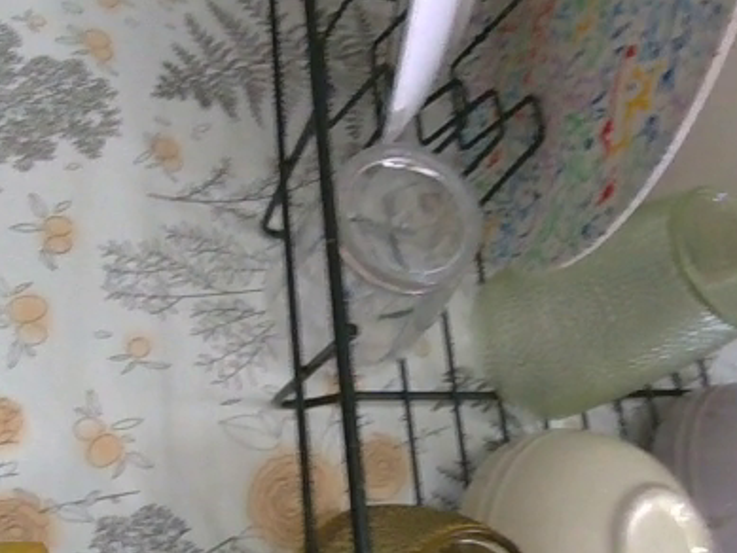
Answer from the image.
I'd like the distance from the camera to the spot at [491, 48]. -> ~404 millimeters
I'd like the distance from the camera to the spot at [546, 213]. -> ~317 millimeters
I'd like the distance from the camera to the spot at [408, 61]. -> ~249 millimeters
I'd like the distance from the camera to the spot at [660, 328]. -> ~267 millimeters
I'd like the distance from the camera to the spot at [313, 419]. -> ~322 millimeters
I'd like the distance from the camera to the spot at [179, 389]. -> ~300 millimeters
